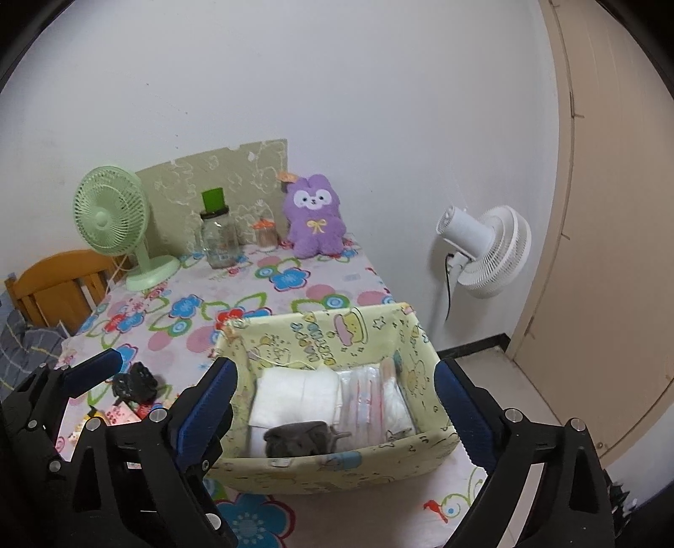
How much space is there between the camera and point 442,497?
168 millimetres

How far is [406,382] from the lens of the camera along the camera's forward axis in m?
0.247

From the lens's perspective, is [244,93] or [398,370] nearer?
[398,370]

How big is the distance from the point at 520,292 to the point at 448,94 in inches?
36.64

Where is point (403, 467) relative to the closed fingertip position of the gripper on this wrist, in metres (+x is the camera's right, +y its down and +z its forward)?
(0.050, 0.096, 0.027)

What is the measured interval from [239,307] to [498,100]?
0.995m

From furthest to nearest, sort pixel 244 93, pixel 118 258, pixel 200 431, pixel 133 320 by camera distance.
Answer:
pixel 118 258, pixel 244 93, pixel 133 320, pixel 200 431

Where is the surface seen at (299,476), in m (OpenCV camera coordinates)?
(-0.024, 0.125, 0.139)

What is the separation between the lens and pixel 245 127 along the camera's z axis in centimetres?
55.0

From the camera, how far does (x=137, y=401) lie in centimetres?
25.2

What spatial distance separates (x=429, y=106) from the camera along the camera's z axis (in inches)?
22.91

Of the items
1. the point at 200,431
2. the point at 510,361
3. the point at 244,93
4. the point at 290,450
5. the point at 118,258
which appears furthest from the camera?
the point at 510,361

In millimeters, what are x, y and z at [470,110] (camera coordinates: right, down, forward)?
(428, -564, 593)

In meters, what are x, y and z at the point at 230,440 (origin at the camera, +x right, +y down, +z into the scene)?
(-0.093, 0.135, 0.190)

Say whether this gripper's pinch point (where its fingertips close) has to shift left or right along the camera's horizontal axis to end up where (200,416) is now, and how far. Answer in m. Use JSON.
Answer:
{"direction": "left", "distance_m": 0.048}

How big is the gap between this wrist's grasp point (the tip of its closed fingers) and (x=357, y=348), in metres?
0.156

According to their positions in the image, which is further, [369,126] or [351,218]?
[351,218]

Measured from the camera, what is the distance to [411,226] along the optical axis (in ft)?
2.558

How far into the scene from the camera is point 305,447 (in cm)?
17.1

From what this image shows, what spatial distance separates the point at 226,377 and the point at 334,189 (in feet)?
2.175

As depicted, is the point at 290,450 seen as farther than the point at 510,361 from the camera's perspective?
No

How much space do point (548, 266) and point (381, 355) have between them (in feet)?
3.484

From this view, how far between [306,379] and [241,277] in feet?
1.171

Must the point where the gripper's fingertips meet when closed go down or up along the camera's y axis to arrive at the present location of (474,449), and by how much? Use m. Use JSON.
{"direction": "down", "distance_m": 0.018}

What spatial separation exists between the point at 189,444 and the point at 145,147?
788 millimetres

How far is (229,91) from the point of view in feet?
1.588

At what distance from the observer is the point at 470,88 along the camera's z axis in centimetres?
55.0
